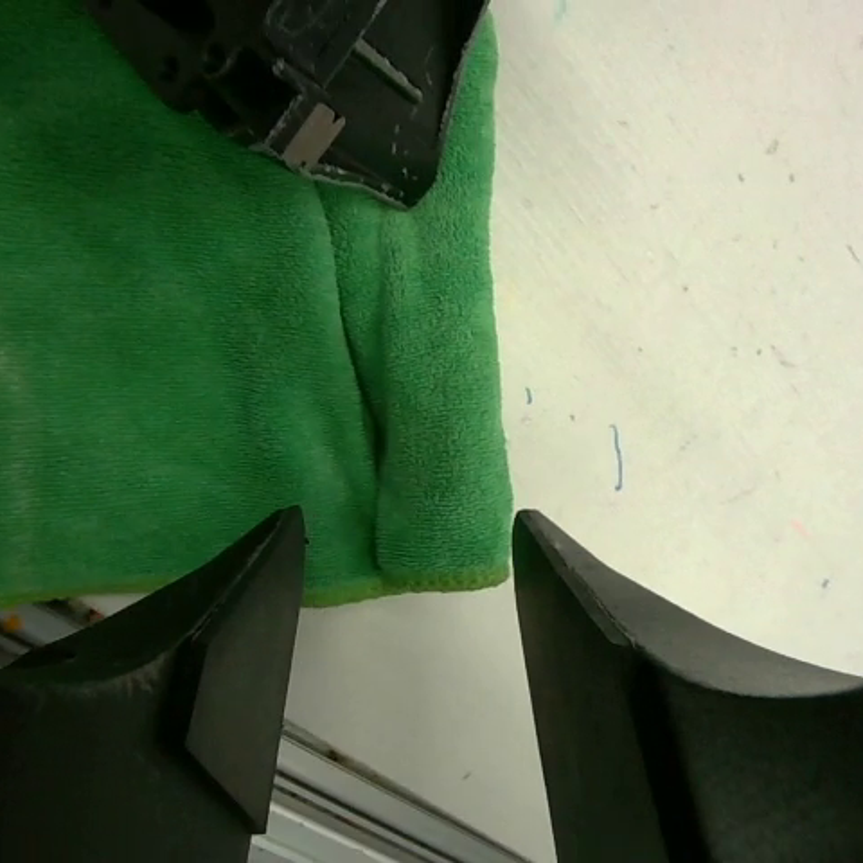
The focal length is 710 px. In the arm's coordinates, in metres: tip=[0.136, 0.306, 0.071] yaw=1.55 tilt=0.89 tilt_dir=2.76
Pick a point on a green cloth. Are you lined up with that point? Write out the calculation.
Green cloth: at (117, 340)
Where the gripper would land if lowered vertically: (349, 502)
Offset right in the picture ~ -0.056 m
Offset up in the picture ~ 0.041 m
Picture right, in the arm's axes = (cos(yaw), sin(yaw)) = (cos(1.55), sin(1.55)) = (0.021, 1.000)
Picture up, in the arm's axes = (-sin(yaw), cos(yaw)) = (-1.000, 0.021)
Move = offset right * picture right + offset up * picture up = -0.056 * (0.021, 1.000) + 0.041 * (-1.000, 0.021) = (-0.042, -0.055) m
New position = tip + move = (0.136, 0.306) + (-0.042, -0.055) = (0.094, 0.251) m
Distance to move = sqrt((-0.042)**2 + (-0.055)**2) = 0.069 m
Lined up (within 0.02 m)? 0.069 >= 0.02, so no
